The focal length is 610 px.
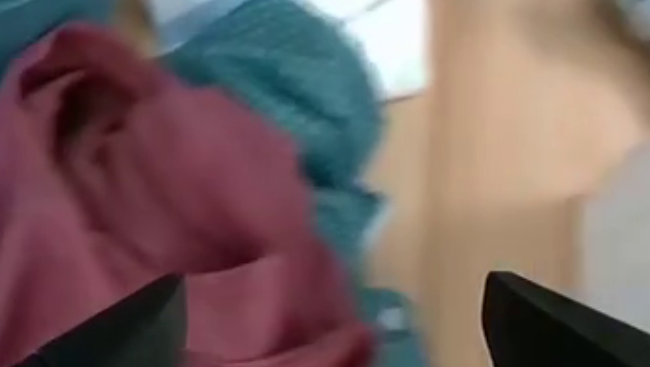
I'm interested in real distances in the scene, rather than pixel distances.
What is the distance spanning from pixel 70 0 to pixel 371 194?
179 mm

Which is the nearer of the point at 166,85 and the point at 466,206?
the point at 166,85

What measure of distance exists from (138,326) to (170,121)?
0.159 m

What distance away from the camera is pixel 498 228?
1.195ft

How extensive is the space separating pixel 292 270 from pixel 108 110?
10.0 centimetres

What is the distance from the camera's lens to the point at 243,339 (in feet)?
0.640

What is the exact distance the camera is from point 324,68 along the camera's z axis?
0.315 meters

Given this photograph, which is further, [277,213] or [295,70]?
[295,70]

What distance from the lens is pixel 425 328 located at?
33.2 cm

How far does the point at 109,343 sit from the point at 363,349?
16.5 centimetres

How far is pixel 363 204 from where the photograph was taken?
31.9 centimetres

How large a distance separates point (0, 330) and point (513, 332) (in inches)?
6.18

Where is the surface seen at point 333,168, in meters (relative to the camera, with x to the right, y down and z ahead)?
(0.004, -0.007, 0.305)

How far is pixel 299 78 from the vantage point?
12.06 inches

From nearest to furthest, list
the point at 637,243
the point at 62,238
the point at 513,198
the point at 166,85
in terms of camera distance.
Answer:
the point at 62,238, the point at 166,85, the point at 637,243, the point at 513,198

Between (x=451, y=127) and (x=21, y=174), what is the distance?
255 millimetres

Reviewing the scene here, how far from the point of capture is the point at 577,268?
36.0cm

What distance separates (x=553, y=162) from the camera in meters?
0.389

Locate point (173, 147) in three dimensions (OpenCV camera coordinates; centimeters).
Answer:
(-5.7, -1.3, 22.7)

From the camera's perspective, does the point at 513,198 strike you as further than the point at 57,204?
Yes

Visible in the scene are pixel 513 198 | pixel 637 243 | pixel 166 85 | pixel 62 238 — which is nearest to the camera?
pixel 62 238

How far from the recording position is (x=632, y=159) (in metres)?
0.328

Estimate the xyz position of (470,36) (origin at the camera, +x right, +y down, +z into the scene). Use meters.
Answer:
(0.096, -0.097, 0.414)
